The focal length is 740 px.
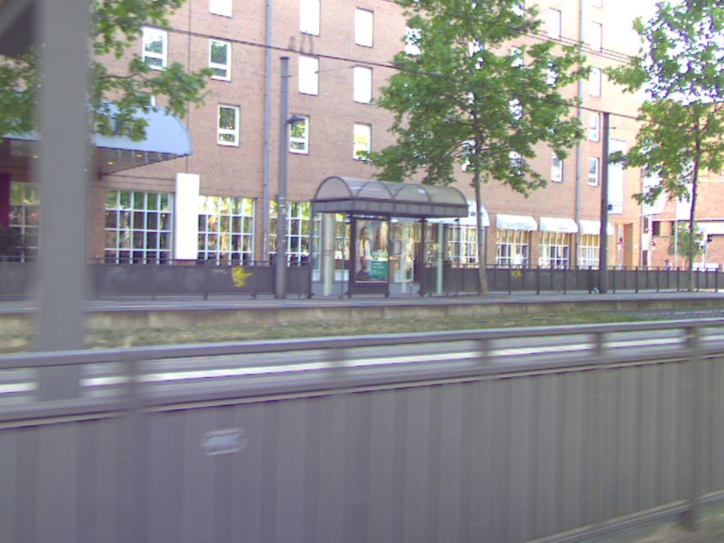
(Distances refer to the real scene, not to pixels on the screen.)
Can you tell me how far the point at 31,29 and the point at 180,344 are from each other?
7.58m

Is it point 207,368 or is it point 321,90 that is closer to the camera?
point 207,368

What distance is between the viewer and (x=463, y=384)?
692 cm

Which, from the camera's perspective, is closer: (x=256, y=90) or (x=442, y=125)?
(x=442, y=125)

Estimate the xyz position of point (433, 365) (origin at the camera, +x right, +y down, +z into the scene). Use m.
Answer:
(0.71, 0.93, 7.92)

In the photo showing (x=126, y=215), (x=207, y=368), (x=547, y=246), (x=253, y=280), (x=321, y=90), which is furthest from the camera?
(x=547, y=246)

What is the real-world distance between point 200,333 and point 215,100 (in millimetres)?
21651

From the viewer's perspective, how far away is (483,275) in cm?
2496

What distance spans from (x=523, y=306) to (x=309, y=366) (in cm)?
1428

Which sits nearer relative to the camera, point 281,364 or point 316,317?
point 281,364

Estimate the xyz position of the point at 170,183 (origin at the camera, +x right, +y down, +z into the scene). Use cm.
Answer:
(-812, -358, 3051)

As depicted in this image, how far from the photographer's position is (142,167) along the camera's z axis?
2966 centimetres

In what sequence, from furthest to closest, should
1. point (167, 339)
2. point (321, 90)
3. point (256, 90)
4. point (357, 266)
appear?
1. point (321, 90)
2. point (256, 90)
3. point (357, 266)
4. point (167, 339)

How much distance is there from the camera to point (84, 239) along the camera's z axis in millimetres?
4098

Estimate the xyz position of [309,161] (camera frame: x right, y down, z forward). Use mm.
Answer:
(-2547, -5093, 35379)

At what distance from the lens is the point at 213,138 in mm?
31797

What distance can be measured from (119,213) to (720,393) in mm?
35186

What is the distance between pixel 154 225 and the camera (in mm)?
30353

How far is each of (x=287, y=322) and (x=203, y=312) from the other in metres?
1.71

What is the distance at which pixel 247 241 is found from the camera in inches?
1311

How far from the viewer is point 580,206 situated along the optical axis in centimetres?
4960

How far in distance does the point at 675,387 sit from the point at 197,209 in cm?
2943

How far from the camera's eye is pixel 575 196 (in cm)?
4919
